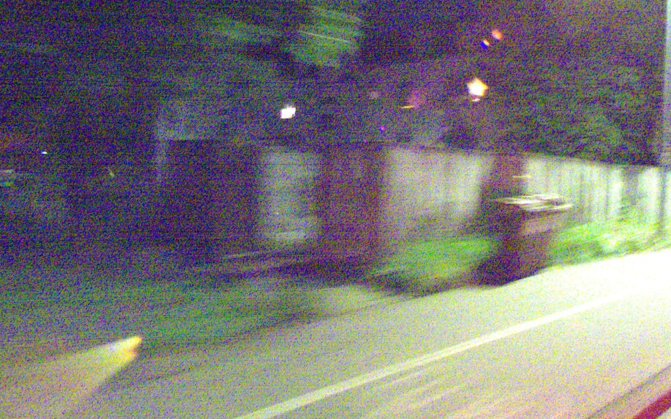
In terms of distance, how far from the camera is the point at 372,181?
26.1 ft

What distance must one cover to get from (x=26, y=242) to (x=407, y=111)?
2086 centimetres

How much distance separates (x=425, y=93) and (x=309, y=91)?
791 centimetres

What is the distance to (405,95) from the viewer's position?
1085 inches

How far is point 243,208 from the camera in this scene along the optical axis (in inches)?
363

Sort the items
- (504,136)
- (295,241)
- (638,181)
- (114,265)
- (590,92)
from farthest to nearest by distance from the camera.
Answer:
(504,136) → (590,92) → (638,181) → (295,241) → (114,265)

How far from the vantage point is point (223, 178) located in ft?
29.2

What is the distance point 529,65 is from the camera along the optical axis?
2550 centimetres

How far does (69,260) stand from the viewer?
7.74 metres

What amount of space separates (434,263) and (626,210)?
904 centimetres

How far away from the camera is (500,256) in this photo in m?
8.11

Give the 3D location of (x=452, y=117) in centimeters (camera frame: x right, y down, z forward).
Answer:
(550, -416, 2573)

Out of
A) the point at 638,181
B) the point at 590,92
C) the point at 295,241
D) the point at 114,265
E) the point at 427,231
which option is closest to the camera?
the point at 114,265

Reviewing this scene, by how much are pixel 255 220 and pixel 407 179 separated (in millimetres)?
2800

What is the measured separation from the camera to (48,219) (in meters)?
12.0

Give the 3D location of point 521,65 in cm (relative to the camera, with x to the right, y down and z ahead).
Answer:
(710, -532, 2107)

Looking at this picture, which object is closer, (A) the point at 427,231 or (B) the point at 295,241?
(A) the point at 427,231

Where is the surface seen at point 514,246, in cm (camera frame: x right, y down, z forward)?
(256, 51, 801)

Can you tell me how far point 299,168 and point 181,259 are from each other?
105 inches

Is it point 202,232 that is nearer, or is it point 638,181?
point 202,232

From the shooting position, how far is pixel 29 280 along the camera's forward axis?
22.5ft

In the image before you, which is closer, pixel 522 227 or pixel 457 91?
pixel 522 227

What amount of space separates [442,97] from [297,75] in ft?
32.0
